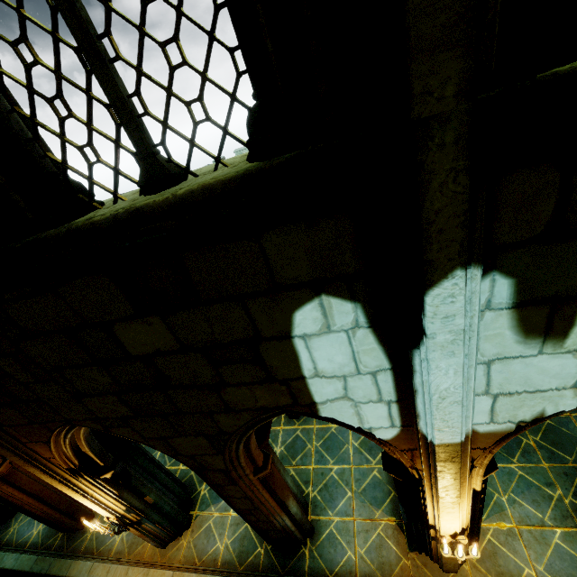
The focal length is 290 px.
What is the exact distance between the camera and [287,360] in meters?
2.51

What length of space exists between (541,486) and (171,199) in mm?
7919

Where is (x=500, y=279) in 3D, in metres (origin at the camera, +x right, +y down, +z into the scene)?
(1.33, -0.06, 1.80)

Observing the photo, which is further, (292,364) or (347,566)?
(347,566)

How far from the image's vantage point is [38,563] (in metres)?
7.01

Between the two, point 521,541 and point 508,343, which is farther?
point 521,541

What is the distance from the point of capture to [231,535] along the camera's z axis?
6.38 meters

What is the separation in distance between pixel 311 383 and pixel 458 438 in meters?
1.41

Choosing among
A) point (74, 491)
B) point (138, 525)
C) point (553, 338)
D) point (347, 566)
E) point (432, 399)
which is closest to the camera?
point (553, 338)

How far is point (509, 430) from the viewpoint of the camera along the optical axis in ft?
8.81

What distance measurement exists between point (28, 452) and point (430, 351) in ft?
19.4

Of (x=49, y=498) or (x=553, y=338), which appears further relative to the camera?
(x=49, y=498)

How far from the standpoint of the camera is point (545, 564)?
470cm

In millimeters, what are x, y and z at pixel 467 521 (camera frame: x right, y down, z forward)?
(2472, 3219, 3984)

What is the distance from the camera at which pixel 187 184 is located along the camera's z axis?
1.82 metres

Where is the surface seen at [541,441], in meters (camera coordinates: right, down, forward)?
(5.30, 3.21, 6.05)

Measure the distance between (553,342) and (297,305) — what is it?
71.5 inches

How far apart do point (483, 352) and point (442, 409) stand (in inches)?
24.1

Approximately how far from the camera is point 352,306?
208 centimetres

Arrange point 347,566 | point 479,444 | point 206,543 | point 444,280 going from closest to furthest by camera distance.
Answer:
1. point 444,280
2. point 479,444
3. point 347,566
4. point 206,543

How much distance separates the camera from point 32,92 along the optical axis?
178cm

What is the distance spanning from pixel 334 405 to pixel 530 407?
5.43 feet

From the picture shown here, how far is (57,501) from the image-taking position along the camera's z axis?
6918 mm
